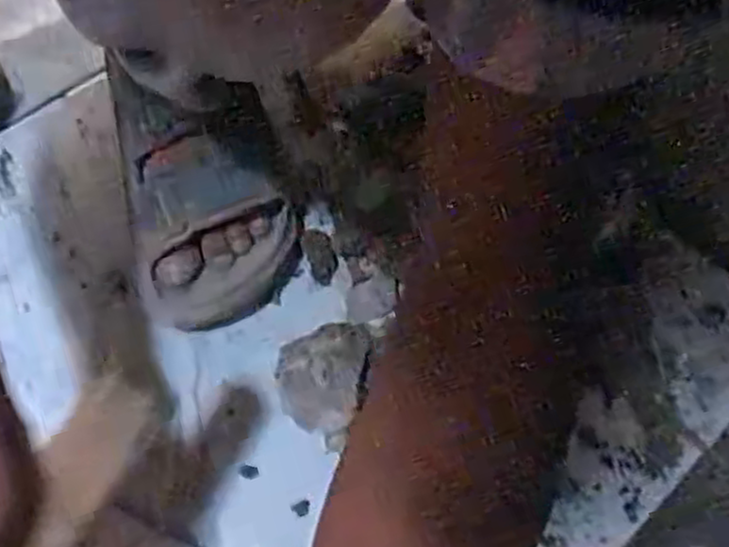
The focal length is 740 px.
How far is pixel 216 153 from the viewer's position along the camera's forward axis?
18.84 inches

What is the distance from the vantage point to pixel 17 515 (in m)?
0.295

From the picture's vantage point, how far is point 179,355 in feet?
1.540

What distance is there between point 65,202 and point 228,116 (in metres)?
0.138

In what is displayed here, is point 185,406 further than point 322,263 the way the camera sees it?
No

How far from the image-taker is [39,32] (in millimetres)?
591

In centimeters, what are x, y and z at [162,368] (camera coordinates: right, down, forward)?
(-12.8, 6.0, 46.6)

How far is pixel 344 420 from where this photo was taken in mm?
436

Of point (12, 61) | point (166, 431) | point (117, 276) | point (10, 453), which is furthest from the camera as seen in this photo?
point (12, 61)

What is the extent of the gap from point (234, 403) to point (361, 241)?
138mm

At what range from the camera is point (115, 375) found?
0.466m

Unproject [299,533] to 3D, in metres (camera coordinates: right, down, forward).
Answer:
(-0.038, 0.150, 0.426)

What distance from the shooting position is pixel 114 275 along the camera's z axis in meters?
0.494

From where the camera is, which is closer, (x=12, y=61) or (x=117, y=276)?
(x=117, y=276)

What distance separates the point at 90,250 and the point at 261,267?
0.125m

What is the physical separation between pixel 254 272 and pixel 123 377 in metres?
0.107

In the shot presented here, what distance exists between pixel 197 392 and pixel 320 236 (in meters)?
0.136

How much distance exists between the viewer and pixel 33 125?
53.0 centimetres

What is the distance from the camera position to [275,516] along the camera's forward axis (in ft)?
1.407

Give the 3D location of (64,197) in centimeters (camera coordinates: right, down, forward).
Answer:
(-21.2, -5.4, 51.6)

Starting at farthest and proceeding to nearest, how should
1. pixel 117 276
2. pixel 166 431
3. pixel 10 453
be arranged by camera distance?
pixel 117 276 > pixel 166 431 > pixel 10 453

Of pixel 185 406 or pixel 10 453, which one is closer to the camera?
pixel 10 453

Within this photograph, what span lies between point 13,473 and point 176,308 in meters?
0.186
